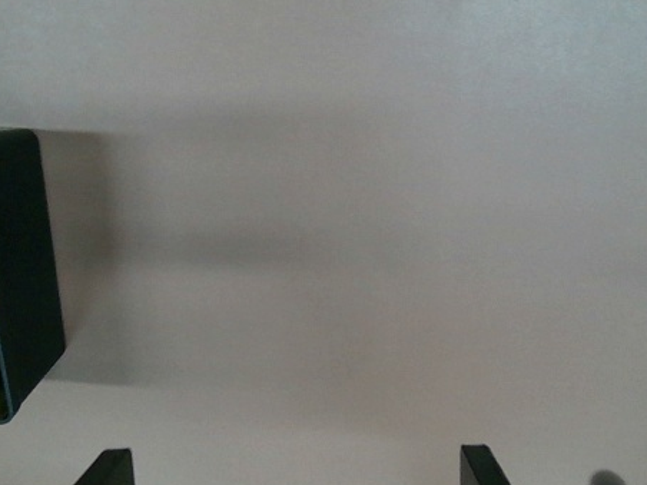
The side offset from the fingertips to the box at column 16, row 266 works out to 0.25 m left.
Along the tool axis, the box at column 16, row 266 sits beyond the tool tip by 0.30 m.
